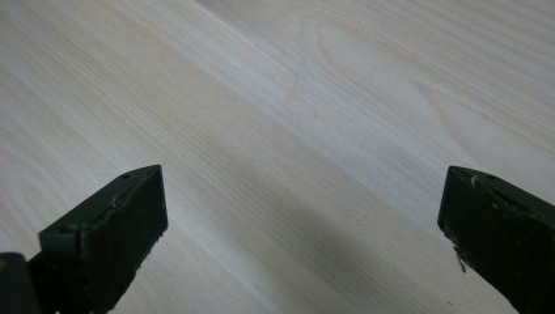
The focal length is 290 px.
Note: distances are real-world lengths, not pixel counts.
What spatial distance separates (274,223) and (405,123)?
0.093 meters

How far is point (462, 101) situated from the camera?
16.2 cm

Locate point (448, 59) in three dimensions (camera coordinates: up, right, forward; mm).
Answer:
(59, 103, 170)

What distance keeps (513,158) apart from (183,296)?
7.44 inches

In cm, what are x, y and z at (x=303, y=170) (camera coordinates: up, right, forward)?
(-0.8, 1.4, 15.9)

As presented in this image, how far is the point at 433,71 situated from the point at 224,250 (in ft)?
0.522

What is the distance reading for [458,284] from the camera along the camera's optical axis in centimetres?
13.7

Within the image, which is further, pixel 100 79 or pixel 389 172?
pixel 100 79

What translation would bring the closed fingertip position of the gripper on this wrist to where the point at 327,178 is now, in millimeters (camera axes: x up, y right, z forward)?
(-6, 19, 44)

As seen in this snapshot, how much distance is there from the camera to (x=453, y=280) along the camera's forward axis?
5.44 inches

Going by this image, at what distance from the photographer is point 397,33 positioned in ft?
0.583

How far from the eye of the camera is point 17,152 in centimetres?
17.7

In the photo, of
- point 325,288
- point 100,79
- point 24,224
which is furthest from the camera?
point 100,79

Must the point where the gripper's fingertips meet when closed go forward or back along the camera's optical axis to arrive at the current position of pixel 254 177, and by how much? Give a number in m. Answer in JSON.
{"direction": "forward", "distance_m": 0.048}

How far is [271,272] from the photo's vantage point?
0.146 m

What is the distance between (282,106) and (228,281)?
0.102 m

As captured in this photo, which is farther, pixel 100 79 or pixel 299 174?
pixel 100 79

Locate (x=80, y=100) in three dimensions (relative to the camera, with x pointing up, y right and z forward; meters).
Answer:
(0.037, -0.127, 0.183)

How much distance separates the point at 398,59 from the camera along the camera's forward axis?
6.81 inches

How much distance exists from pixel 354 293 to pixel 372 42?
146mm

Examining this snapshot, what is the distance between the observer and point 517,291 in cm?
6.5

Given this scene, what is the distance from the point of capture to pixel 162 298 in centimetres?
14.7

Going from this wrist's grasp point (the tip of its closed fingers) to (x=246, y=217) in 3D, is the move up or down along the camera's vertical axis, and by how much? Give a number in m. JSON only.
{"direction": "down", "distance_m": 0.027}

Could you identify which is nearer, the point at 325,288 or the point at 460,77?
the point at 325,288

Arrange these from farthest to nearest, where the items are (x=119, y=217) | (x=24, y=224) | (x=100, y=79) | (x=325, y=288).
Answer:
(x=100, y=79) → (x=24, y=224) → (x=325, y=288) → (x=119, y=217)

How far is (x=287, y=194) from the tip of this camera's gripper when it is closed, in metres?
0.046

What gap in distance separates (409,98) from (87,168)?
7.70 inches
